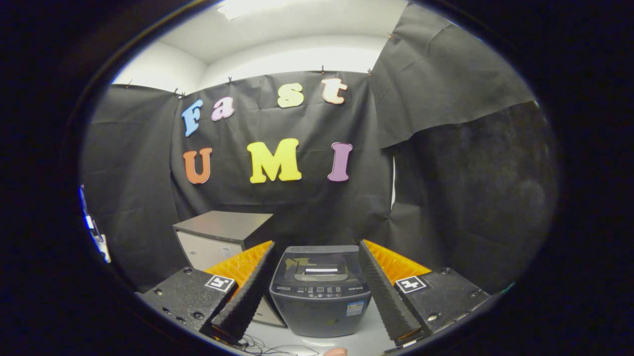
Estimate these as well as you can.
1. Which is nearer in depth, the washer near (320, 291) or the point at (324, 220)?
It's the washer near (320, 291).
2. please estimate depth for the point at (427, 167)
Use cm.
It's about 64.7 cm away.
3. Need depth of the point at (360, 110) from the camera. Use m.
Estimated at 1.041 m.
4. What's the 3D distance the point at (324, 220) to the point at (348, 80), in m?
About 1.257 m.
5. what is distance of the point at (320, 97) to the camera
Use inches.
The camera is 41.2 in from the point at (320, 97).
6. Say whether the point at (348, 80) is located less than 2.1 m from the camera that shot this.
yes
